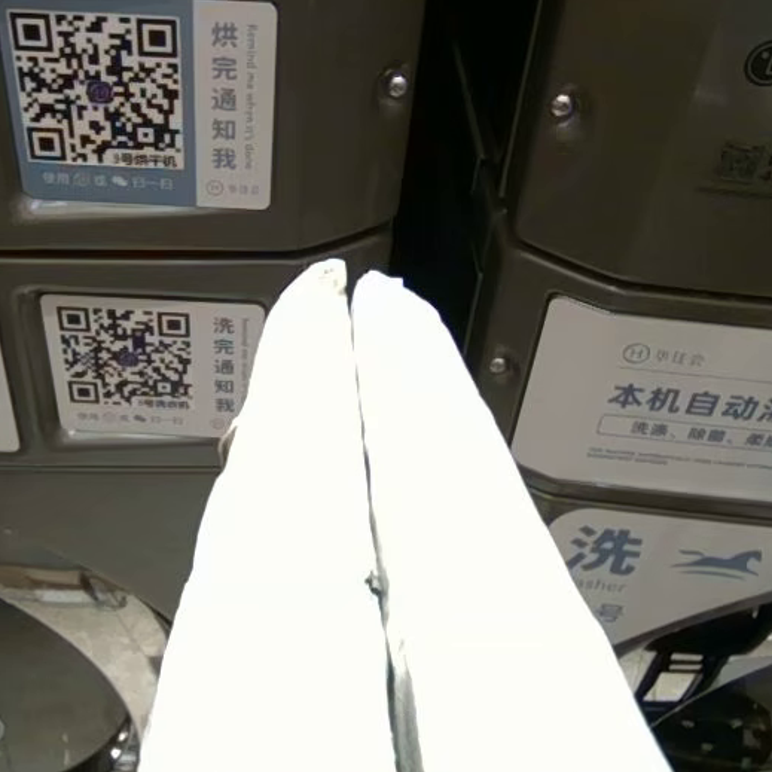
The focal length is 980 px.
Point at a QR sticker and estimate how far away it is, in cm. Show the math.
Pixel: (97, 61)
Endpoints: (18, 89), (183, 89)
Size in the image = 183 - 18 = 165 px
Physical size: about 6.1 cm
Depth = focal length * physical size / size in the image = 980 * 6.1 / 165 = 36.2 cm
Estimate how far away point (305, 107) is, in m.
0.368
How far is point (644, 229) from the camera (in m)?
0.384
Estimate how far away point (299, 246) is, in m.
0.410
